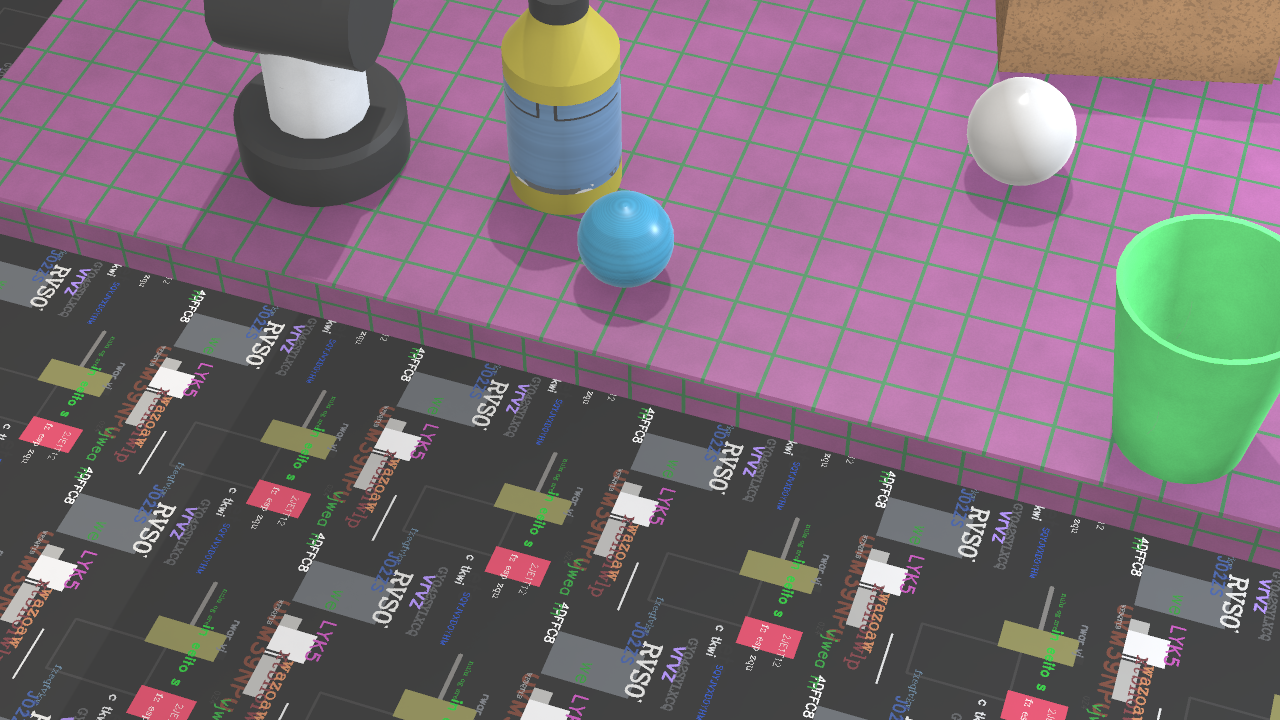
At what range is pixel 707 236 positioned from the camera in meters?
1.170

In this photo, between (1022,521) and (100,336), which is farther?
(100,336)

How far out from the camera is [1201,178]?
3.922 feet

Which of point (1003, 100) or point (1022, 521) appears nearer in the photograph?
point (1003, 100)

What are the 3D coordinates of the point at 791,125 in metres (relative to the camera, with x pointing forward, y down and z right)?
(1.224, -0.128, 0.083)

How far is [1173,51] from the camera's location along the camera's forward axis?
1.229m

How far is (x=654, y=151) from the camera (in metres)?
1.211

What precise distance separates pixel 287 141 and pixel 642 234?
7.85 inches

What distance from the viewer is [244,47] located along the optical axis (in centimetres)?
112.6

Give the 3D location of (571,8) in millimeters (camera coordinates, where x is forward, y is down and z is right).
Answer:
(1095, -171, -33)

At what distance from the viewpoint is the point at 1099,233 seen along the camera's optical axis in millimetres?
1170

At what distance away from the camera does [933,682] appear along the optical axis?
1.732m

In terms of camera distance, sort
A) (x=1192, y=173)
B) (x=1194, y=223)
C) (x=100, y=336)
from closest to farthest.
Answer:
(x=1194, y=223), (x=1192, y=173), (x=100, y=336)

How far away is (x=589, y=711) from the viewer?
5.634 ft

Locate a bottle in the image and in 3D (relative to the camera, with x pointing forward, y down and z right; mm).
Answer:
(562, 106), at (1122, -127, -39)

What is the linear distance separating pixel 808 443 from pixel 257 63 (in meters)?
0.391

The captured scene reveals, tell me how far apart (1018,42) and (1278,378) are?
0.307 metres

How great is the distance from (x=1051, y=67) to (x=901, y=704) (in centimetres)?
63.9

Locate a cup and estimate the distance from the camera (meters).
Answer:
[1204,312], 1.069 meters
